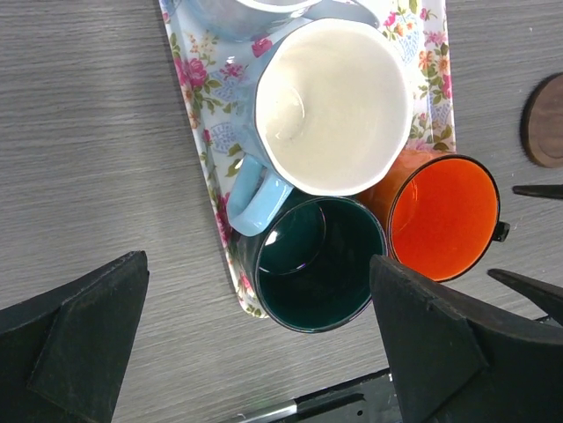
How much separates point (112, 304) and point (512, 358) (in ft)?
0.33

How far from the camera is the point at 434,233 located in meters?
0.30

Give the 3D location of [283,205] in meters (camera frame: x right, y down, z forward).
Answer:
(0.001, -0.003, 0.215)

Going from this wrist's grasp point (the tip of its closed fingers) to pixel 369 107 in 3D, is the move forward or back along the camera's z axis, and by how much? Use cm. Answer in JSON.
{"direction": "forward", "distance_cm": 6.0}

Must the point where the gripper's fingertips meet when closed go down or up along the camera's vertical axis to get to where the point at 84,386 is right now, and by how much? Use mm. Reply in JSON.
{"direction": "down", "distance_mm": 26}

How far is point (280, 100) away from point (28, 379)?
0.811 feet

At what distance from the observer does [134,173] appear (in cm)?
26.8

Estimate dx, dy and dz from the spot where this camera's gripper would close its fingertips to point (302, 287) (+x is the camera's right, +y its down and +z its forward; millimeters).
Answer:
(25, 40, 145)

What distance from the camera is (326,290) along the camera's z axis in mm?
279

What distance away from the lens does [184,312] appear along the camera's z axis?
0.996 ft

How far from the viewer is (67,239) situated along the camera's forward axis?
0.862ft

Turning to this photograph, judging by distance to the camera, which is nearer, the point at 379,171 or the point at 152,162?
the point at 379,171

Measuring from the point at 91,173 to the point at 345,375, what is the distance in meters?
0.29

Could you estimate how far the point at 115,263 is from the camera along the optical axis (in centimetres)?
12.3

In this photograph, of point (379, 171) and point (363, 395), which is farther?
point (363, 395)

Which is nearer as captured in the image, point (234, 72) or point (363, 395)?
point (234, 72)

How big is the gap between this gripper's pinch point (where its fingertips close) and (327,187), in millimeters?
63

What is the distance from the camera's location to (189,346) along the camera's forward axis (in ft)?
1.02

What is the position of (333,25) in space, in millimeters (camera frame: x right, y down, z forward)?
(24, -85, 174)

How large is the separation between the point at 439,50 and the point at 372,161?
6.76 inches

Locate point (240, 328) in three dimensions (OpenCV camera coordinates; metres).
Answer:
(-0.035, 0.100, 0.323)

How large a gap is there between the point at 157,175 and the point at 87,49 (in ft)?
0.31

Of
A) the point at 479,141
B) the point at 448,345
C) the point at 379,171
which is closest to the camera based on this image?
the point at 448,345

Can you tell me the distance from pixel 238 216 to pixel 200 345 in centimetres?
16.4

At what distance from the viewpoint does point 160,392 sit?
312mm

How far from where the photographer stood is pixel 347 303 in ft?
0.84

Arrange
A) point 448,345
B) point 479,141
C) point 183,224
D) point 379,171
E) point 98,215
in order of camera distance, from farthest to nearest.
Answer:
1. point 479,141
2. point 183,224
3. point 98,215
4. point 379,171
5. point 448,345
